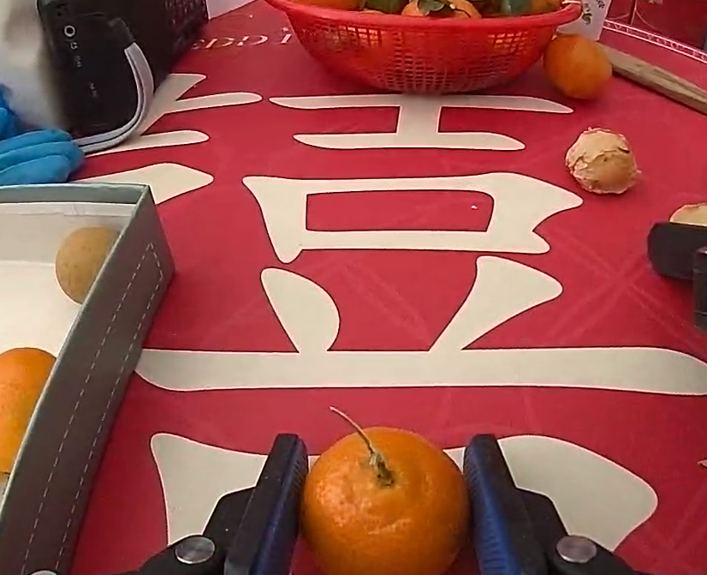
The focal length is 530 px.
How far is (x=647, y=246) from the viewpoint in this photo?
0.170 meters

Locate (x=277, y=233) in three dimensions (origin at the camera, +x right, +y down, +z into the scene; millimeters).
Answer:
(-27, -19, 186)

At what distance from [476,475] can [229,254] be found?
4.58 inches

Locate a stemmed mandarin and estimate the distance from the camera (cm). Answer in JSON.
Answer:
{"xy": [384, 514], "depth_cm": 8.9}

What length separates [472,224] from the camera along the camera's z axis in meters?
0.185

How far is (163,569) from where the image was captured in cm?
7.1

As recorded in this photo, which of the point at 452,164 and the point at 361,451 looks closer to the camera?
the point at 361,451

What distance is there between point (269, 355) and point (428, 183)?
0.315ft

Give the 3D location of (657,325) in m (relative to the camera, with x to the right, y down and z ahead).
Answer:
(0.099, 0.011, 0.151)

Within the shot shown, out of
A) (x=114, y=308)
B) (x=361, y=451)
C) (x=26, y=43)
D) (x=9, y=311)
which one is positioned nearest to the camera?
(x=361, y=451)

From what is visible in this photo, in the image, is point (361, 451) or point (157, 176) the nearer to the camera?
point (361, 451)

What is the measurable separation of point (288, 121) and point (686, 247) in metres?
0.180

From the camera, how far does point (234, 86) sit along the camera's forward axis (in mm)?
270

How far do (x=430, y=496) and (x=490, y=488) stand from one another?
0.46 inches

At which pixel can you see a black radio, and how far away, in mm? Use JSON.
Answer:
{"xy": [123, 34], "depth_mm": 202}

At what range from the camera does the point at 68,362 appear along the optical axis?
110mm

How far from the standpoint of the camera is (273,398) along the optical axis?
14.1cm

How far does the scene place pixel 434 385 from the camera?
14.1 cm

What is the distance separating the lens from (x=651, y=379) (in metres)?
0.137
